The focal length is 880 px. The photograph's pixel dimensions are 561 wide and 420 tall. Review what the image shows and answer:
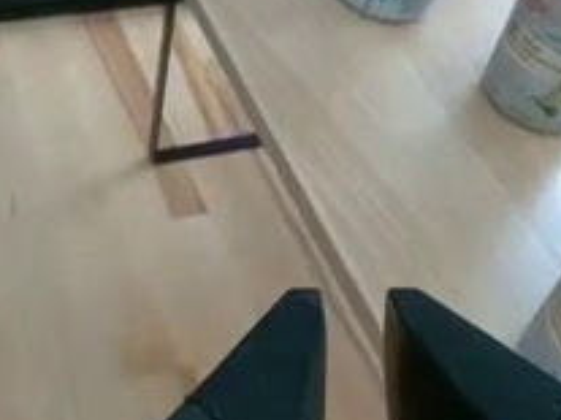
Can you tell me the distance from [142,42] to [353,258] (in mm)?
348

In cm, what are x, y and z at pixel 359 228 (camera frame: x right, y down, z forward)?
(3.2, 0.7, 35.9)

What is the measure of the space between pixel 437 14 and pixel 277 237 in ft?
0.541

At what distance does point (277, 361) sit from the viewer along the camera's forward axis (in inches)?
3.28

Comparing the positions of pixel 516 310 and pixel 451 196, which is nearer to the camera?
pixel 516 310

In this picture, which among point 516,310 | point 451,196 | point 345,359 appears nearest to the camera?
point 516,310

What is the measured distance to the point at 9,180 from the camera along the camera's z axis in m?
0.532

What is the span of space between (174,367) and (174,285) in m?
0.053

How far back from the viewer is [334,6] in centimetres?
45.7

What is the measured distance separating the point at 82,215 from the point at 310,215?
206mm

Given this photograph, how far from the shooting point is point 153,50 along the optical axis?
636 millimetres

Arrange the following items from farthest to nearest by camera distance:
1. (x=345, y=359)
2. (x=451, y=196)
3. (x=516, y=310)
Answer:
(x=345, y=359)
(x=451, y=196)
(x=516, y=310)

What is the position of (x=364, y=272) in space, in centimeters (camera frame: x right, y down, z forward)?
(3.3, 2.4, 34.5)

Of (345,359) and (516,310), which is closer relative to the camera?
(516,310)

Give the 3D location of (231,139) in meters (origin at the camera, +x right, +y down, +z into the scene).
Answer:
(-0.032, -0.047, 0.588)

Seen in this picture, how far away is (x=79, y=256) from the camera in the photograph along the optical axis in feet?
1.656

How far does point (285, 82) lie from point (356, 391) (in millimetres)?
175

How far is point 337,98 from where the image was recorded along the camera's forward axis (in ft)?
1.348

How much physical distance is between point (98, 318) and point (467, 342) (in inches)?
16.16

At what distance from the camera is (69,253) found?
1.653ft

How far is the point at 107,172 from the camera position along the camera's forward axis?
1.803 feet

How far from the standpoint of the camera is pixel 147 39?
64.4cm
